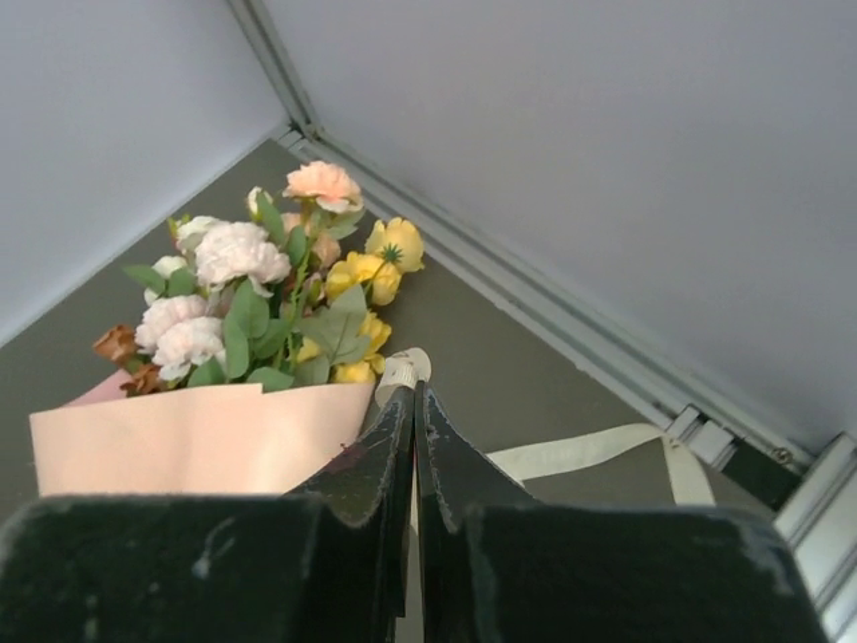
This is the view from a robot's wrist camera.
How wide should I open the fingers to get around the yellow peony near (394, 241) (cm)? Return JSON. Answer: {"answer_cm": 5.0}
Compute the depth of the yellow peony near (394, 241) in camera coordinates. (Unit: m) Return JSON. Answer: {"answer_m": 0.480}
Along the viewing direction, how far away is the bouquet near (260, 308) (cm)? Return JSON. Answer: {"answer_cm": 44.8}
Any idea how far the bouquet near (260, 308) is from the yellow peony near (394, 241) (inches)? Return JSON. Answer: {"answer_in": 5.2}
